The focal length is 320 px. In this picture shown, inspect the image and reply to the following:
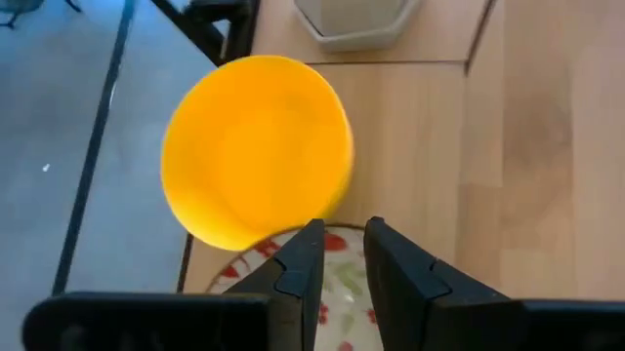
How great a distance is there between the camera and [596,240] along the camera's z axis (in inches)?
8.41

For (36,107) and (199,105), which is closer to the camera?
(199,105)

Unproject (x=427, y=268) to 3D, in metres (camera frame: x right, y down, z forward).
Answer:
(0.024, 0.020, 0.069)

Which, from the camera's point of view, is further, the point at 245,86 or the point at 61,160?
the point at 61,160

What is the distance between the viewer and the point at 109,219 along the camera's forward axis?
137.5 centimetres

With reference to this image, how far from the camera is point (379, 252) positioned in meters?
0.08

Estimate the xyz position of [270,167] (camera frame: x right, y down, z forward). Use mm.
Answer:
(-33, -8, 233)

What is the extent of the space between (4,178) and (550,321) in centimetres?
224.8

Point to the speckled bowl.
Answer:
(342,292)

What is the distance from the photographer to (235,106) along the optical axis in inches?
8.89

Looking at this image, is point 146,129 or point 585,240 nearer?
point 585,240

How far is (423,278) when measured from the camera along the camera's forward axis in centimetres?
6.5

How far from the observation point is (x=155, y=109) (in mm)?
1439

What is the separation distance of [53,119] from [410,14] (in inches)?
77.85

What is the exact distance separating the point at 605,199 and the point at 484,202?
0.251 ft

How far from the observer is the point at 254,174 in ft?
0.77

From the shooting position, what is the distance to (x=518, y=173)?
0.23 metres

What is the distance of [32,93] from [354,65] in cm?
214.8
